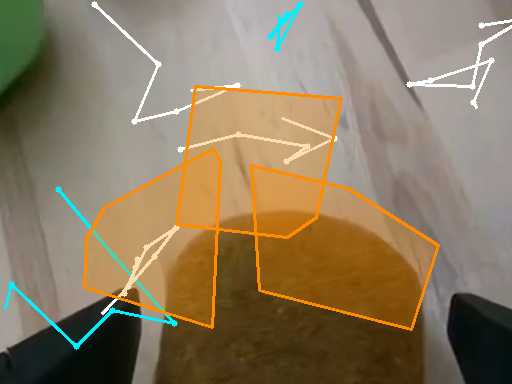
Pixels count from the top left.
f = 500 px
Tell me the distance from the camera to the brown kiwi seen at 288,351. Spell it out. Nine centimetres.
